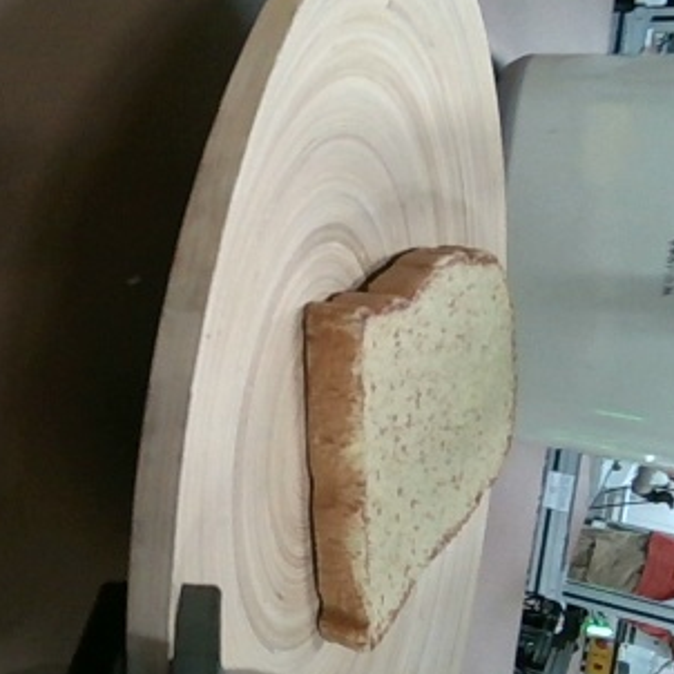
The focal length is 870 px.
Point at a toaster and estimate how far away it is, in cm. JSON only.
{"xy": [650, 286], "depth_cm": 49.1}
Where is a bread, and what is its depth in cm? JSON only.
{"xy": [418, 436], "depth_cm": 27.4}
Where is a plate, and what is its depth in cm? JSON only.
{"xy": [293, 242], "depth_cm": 22.2}
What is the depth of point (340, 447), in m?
0.242
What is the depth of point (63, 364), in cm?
19.8
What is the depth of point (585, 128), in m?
0.496
